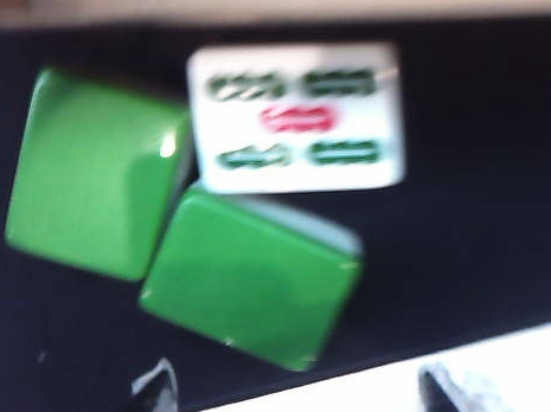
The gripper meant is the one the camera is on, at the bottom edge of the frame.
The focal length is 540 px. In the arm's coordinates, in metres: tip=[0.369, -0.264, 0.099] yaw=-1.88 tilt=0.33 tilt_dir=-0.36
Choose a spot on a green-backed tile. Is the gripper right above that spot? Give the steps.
Green-backed tile: pixel (103, 158)
Where the gripper would land: (305, 313)
Offset right in the picture ≈ -0.045 m
Offset up in the picture ≈ 0.036 m
Picture right, in the arm's axes = (cos(yaw), sin(yaw)) = (cos(-1.88), sin(-1.88)) = (-0.304, -0.953)
Picture up, in the arm's axes = (-sin(yaw), cos(yaw)) = (0.953, -0.304)
Move = offset right · picture right + offset up · picture up = -0.045 · (-0.304, -0.953) + 0.036 · (0.953, -0.304) = (0.048, 0.032) m
New position = tip + move = (0.369, -0.264) + (0.048, 0.032) = (0.417, -0.232) m
Distance to move = √(0.048² + 0.032²) = 0.058 m
Lined up (within 0.02 m)? 0.058 ≥ 0.02, so no
